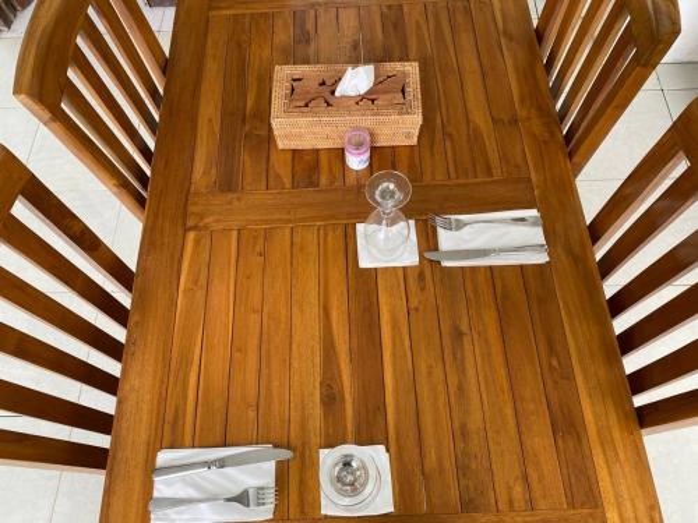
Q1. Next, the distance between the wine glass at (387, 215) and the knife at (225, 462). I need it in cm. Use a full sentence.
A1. The real-world distance between the wine glass at (387, 215) and the knife at (225, 462) is approximately 49.5 centimeters.

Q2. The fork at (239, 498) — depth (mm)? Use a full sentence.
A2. In camera coordinates, the fork at (239, 498) has a depth of 1146 millimeters.

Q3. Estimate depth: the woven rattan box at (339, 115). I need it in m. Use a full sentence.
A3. The camera sees the woven rattan box at (339, 115) at a depth of 1.343 meters.

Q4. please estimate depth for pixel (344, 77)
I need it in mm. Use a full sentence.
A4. In camera coordinates, pixel (344, 77) has a depth of 1371 millimeters.

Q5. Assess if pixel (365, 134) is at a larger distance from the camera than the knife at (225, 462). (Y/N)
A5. Y

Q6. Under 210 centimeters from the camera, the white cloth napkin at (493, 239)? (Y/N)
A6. Y

